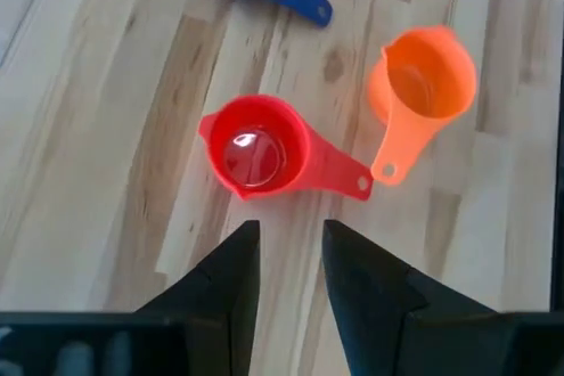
Q: Suppose the red plastic measuring cup at [262, 156] and the orange plastic cup at [422, 78] switched positions. On which side of the orange plastic cup at [422, 78] would the red plastic measuring cup at [262, 156] then be, left or right?
A: Right
Q: If a wiper moved rightward across the whole photo, which would it pass later, the red plastic measuring cup at [262, 156] or the orange plastic cup at [422, 78]?
A: The orange plastic cup
Q: Suppose you tipped the photo onto its side so its top edge faced right. Which of the red plastic measuring cup at [262, 156] or the orange plastic cup at [422, 78] would sit nearer the left edge?
A: The red plastic measuring cup
